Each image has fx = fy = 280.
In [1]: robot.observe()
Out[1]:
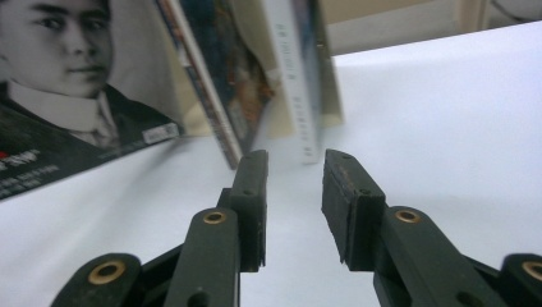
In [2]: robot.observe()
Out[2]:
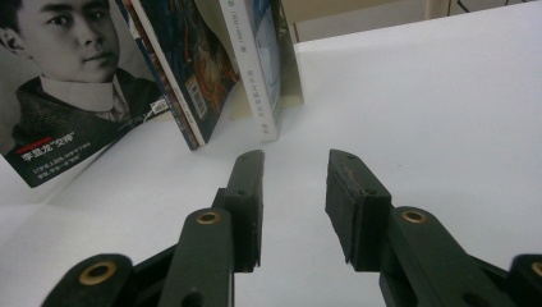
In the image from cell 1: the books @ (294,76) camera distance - 20.4 centimeters
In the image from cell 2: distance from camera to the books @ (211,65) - 30.2 centimeters
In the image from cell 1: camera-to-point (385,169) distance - 22.7 centimeters
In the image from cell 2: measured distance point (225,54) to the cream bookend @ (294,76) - 10.5 centimeters
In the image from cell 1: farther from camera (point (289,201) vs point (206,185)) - point (206,185)
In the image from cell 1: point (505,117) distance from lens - 22.6 centimeters
